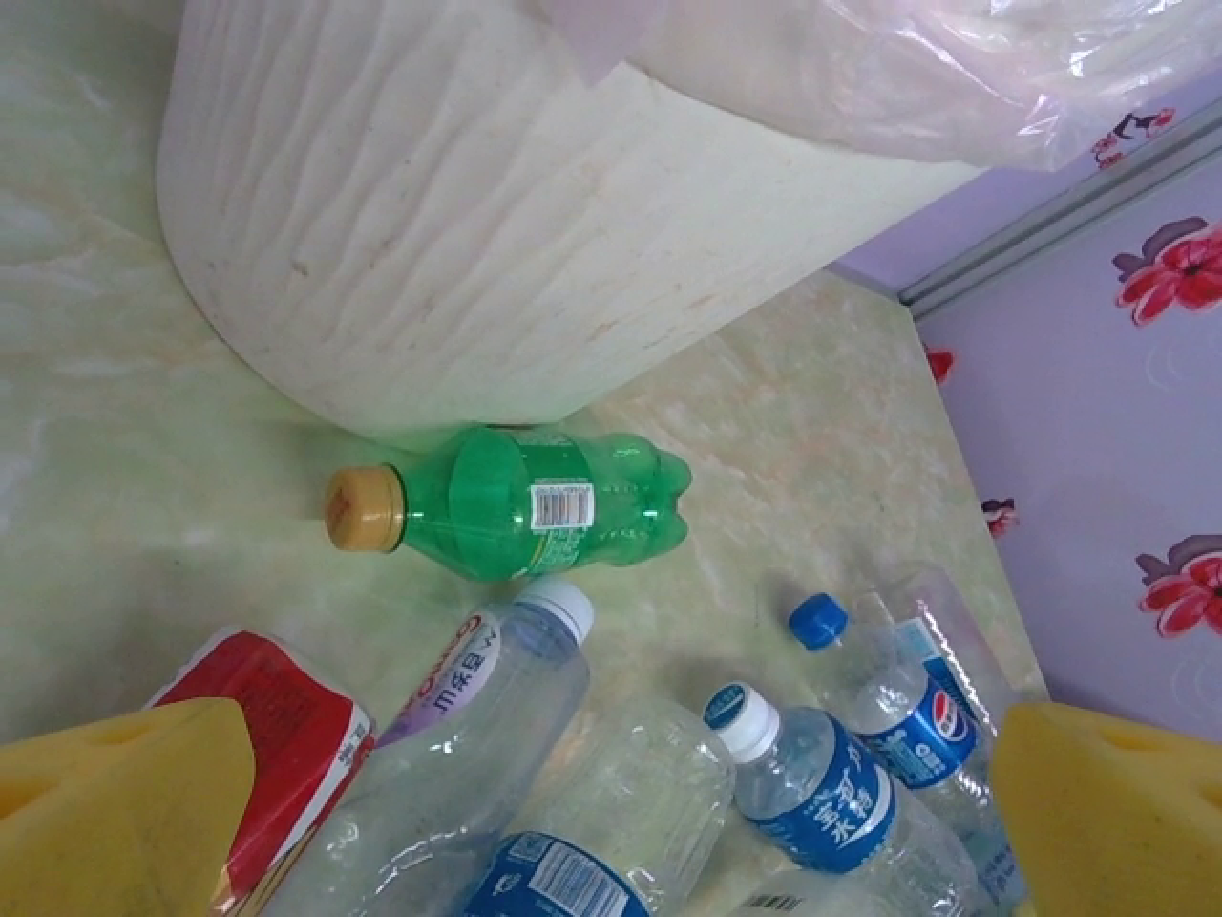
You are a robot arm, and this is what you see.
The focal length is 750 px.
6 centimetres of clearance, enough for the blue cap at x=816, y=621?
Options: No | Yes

Yes

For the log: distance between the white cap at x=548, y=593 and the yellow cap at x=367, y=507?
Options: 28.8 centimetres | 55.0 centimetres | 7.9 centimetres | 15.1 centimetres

7.9 centimetres

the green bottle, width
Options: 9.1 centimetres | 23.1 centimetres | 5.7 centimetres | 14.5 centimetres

5.7 centimetres

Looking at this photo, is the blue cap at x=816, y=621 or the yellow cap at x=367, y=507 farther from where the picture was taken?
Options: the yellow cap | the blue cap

the blue cap

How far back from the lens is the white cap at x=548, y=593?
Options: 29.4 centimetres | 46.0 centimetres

29.4 centimetres

